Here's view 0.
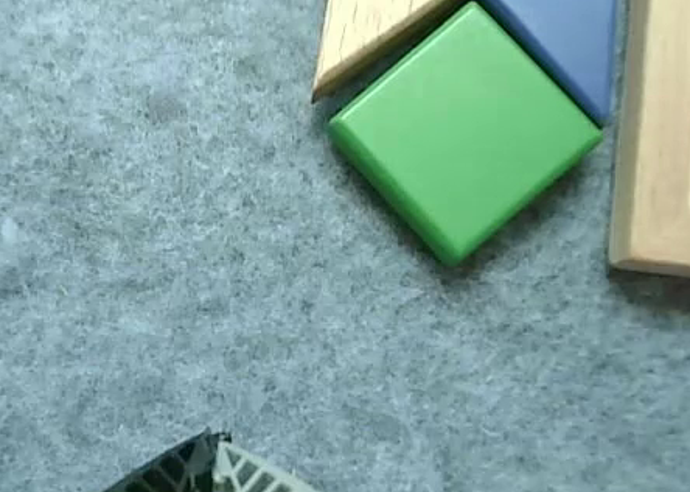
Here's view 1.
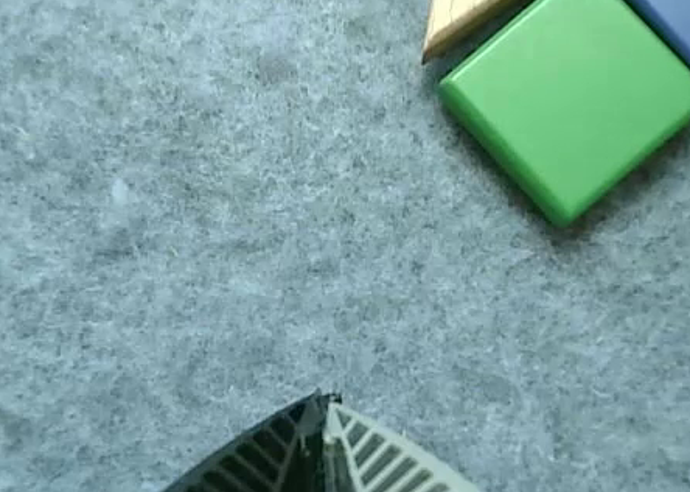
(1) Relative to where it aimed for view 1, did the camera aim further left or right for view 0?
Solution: right
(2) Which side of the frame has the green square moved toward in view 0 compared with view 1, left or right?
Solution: left
